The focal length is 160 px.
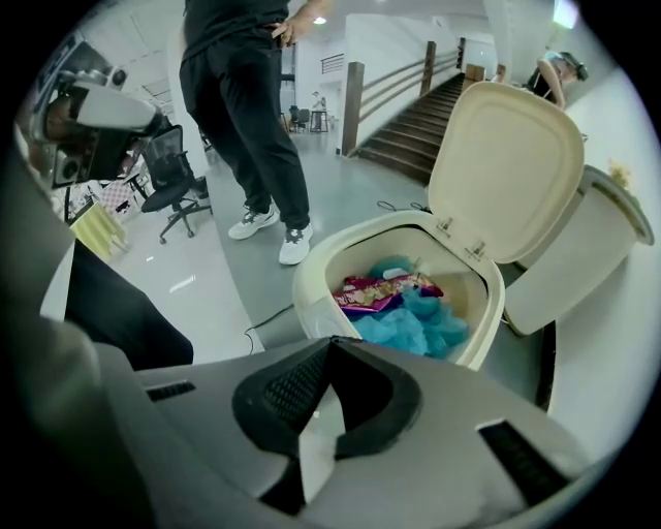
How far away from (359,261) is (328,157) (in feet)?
7.502

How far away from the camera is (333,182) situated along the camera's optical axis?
1.409m

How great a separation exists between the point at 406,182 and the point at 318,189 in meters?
1.029

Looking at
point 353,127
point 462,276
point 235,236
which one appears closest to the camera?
point 462,276

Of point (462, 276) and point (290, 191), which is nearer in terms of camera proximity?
point (462, 276)

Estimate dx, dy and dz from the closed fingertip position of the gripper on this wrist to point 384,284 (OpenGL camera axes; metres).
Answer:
(0.112, 0.009, -0.181)

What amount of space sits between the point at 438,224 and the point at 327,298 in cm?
24.6

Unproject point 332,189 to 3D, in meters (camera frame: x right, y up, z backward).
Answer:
(0.017, 0.633, -1.299)

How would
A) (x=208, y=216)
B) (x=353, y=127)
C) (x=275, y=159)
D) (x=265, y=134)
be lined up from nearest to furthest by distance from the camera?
(x=265, y=134)
(x=275, y=159)
(x=208, y=216)
(x=353, y=127)

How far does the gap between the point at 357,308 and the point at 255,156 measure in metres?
0.570

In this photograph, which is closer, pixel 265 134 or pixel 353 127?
pixel 265 134

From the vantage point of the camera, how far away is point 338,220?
992 millimetres

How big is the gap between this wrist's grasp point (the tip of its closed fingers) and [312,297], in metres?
0.042

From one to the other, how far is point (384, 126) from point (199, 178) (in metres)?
3.019

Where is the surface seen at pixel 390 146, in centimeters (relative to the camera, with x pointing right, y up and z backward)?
(88.1, 167.3, -187.5)

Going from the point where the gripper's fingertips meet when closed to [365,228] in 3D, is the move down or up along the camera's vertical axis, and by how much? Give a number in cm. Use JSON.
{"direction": "up", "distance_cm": 10.3}

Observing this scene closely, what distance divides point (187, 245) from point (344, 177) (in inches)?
69.56

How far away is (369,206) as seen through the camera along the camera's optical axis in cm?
113.0

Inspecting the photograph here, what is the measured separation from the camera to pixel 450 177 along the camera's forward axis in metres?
0.205

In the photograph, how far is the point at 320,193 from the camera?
1.240m

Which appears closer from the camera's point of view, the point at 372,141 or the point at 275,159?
the point at 275,159

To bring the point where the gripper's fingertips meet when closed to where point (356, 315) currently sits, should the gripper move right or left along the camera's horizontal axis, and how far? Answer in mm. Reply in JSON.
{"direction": "right", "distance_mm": 53}

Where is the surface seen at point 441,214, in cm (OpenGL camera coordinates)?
(19.9, 8.4, -23.8)

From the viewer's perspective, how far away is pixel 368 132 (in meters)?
2.018

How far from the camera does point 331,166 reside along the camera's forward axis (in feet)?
5.678

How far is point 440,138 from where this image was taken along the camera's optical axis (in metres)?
1.617

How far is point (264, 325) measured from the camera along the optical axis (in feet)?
1.697
